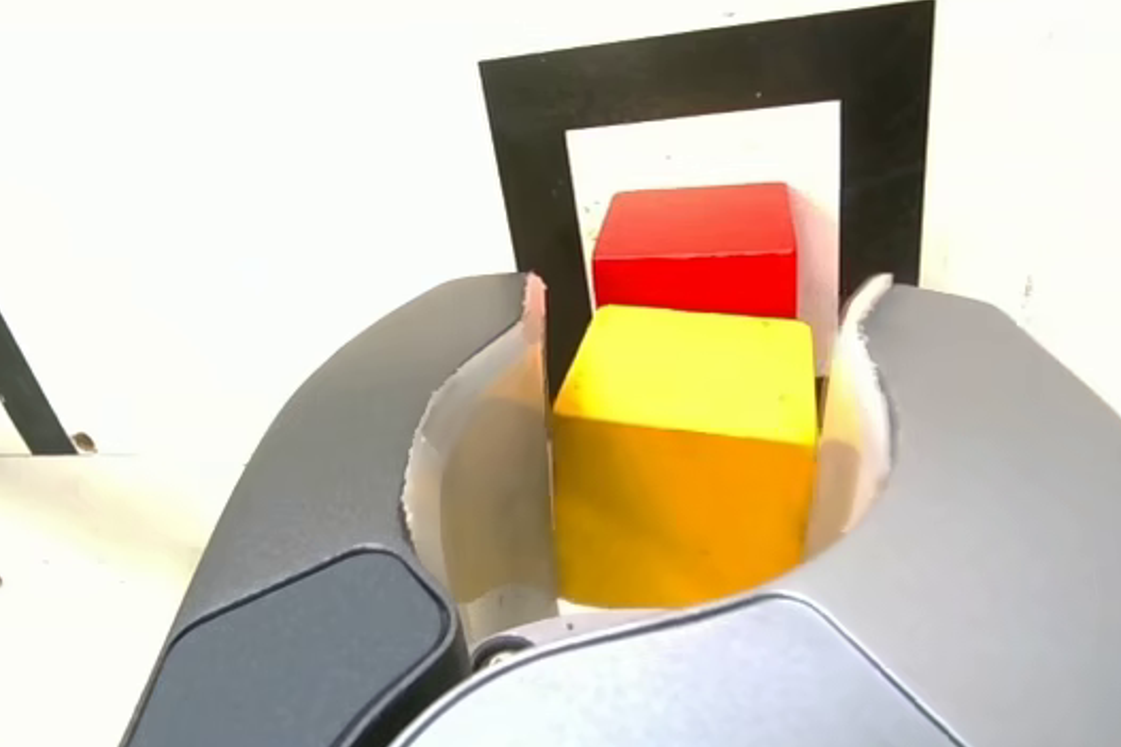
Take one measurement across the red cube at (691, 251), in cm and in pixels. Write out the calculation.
Actual size: about 4.0 cm
Opposite edges: (594, 251), (796, 251)
Apparent size = 796 - 594 = 202 px
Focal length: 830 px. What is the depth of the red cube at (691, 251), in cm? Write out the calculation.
Depth = focal length * actual size / apparent size = 830 * 4.0 / 202 = 16.4 cm
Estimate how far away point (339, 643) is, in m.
0.066
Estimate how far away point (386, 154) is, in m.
0.207
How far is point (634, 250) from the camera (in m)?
0.168
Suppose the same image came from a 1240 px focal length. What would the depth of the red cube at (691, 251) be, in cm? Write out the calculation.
Depth = focal length * actual size / apparent size = 1240 * 4.0 / 202 = 24.6 cm
